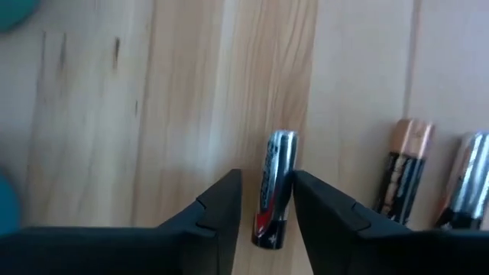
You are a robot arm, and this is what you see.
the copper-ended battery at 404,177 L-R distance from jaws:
right: 54 mm
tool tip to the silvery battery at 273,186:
9 mm
